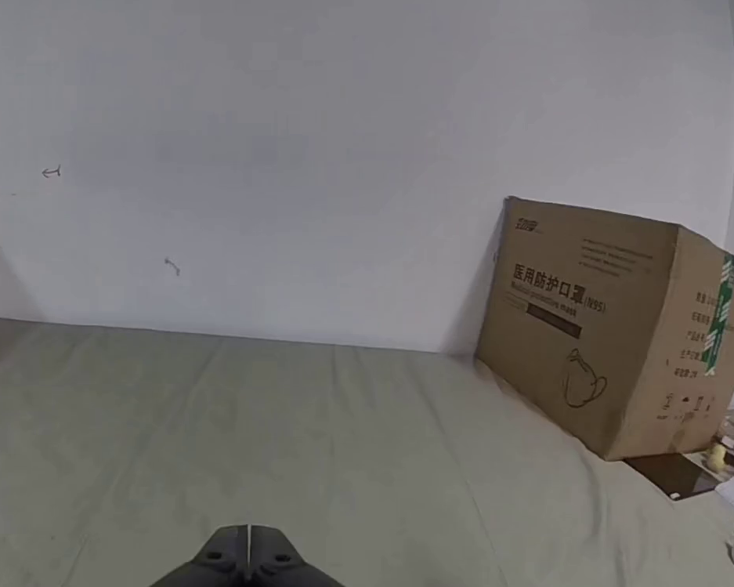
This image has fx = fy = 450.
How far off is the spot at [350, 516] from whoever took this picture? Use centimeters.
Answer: approximately 52.8cm
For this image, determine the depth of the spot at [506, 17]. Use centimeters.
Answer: approximately 118.4cm
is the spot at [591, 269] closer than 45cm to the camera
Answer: no
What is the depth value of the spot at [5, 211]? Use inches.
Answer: approximately 34.0in
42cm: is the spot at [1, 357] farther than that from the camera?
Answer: yes
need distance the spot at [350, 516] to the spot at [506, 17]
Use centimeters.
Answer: approximately 137.8cm
